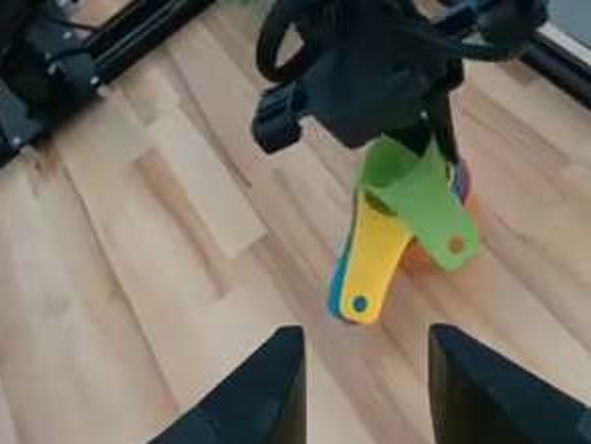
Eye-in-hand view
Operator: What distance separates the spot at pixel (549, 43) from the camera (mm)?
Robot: 523 millimetres
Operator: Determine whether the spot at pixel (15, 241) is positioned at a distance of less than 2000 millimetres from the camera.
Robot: yes
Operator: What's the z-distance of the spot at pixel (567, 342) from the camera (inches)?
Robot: 16.5 inches
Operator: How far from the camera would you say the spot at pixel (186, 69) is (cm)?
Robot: 69.9 centimetres
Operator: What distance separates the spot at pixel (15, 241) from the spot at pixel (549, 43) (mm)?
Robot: 538 millimetres
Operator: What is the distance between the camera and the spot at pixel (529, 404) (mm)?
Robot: 74 millimetres
